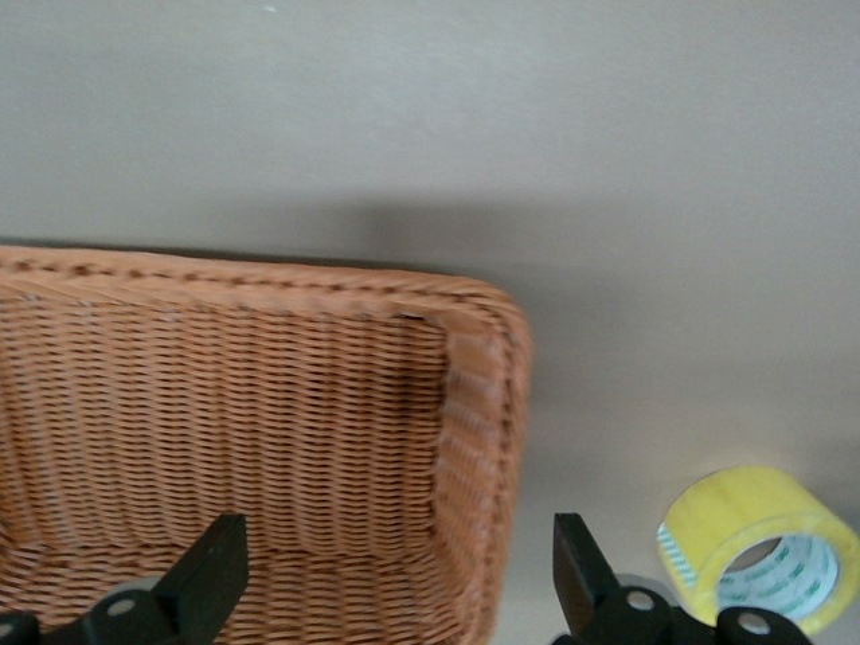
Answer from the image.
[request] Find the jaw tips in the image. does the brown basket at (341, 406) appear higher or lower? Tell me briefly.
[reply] The brown basket at (341, 406) is higher in the image.
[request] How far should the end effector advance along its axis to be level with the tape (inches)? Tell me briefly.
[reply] Looks like 5.8 inches.
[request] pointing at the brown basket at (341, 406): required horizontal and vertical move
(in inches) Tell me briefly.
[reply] That's 1.8 inches left and 0.1 inches up.
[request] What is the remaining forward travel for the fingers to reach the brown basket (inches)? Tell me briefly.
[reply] Approx. 5.9 inches.
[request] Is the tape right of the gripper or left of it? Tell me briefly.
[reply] Easy: right.
